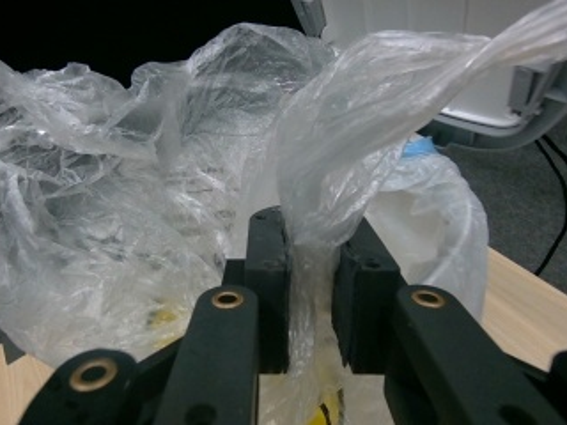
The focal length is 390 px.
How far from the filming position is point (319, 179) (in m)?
0.091

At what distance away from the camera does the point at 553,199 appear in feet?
4.464

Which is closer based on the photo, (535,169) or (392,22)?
(392,22)

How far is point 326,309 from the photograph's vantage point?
0.303ft

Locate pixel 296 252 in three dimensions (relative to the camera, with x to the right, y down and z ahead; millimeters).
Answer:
(3, 9, 88)

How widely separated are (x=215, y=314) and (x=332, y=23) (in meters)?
0.254

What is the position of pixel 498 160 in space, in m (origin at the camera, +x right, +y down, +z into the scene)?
(0.837, -0.204, 1.522)

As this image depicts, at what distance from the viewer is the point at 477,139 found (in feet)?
0.744

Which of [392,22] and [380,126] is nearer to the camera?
[380,126]

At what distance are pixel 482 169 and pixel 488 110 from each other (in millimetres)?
1448

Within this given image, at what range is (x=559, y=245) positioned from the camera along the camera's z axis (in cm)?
122.4

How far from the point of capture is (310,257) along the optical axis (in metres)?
0.088

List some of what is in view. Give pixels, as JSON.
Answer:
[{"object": "crumpled clear plastic bag", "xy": [117, 204]}]

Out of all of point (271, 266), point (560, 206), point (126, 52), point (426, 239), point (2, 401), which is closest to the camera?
point (271, 266)

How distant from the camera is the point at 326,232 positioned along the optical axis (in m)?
0.088

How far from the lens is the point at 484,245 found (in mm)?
208

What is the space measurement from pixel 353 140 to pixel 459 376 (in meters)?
0.054
